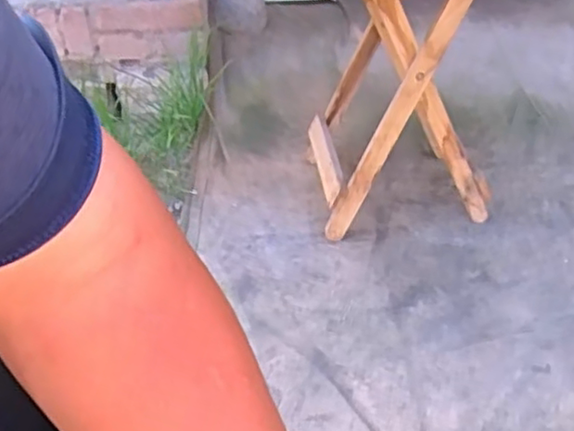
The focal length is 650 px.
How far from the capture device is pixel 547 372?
868 mm

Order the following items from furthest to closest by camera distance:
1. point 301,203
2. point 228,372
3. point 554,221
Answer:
point 301,203 > point 554,221 > point 228,372

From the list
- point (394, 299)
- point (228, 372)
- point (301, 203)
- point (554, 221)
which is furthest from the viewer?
point (301, 203)

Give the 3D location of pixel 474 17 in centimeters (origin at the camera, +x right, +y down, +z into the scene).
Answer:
(54.6, -57.4, 184.2)

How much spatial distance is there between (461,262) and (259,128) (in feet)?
2.172

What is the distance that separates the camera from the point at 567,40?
1.698 meters

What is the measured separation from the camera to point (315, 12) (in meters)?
1.982

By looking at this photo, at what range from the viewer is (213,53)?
1830mm

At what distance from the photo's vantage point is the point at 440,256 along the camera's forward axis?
110.7cm

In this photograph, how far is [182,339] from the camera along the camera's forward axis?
0.280m

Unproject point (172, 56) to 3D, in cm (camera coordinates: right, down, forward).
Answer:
(-27.1, -38.8, 161.9)

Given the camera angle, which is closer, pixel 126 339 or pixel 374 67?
pixel 126 339

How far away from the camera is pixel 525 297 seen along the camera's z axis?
3.276 feet

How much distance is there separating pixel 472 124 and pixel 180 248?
128.3 centimetres

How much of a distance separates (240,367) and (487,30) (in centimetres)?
171.0

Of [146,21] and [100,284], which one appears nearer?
[100,284]

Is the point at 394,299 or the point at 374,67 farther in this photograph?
the point at 374,67

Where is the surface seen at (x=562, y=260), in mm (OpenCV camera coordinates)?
(464, 75, 1057)

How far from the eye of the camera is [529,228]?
1140 millimetres

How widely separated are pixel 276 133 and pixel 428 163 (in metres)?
0.382

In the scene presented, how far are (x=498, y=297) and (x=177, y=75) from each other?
98.2cm

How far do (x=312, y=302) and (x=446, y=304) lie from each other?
0.212 meters

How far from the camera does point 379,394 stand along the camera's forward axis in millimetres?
863
